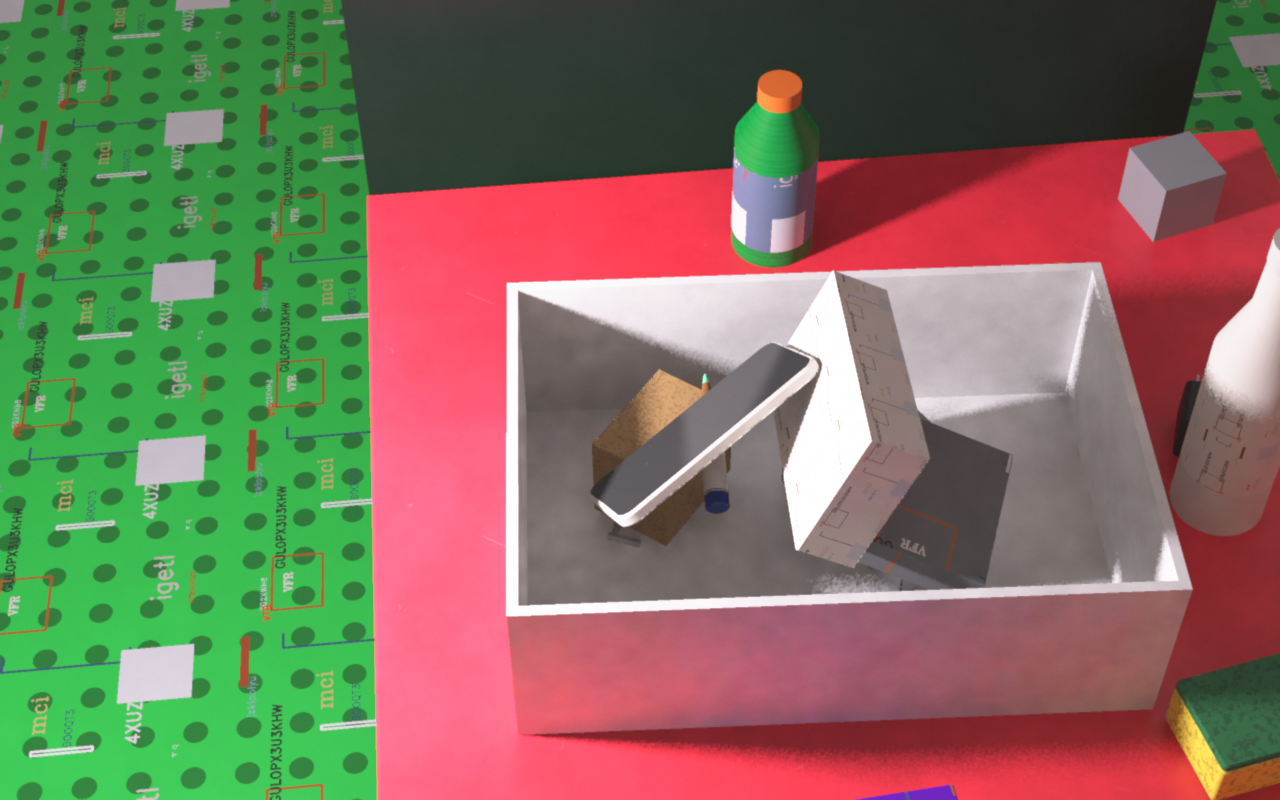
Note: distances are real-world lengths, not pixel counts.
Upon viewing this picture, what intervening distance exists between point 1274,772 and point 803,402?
0.34 metres

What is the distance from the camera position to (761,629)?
1.12 m

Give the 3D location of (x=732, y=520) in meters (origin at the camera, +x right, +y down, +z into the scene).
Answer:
(0.060, 0.078, 1.292)

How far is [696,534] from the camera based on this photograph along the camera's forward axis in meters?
1.28

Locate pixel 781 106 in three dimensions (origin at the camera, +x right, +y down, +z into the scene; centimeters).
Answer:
(9.6, -19.9, 135.9)

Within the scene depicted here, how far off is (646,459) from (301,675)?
91.0 centimetres

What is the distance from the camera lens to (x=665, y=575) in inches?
49.73

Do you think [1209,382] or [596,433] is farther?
[596,433]

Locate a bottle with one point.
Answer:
(775, 175)

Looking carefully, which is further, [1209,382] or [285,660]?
[285,660]

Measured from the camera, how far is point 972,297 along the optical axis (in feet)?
4.24

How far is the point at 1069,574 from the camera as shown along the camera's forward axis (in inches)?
49.66

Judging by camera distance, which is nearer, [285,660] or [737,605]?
[737,605]

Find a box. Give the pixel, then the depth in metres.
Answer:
(945,515), 1.163 metres

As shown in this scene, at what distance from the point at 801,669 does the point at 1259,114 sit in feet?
5.48

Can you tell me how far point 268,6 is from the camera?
2741 millimetres

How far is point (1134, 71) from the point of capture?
66.40 inches

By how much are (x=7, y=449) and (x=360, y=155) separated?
0.60 meters

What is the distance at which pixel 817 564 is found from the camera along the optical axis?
1268mm
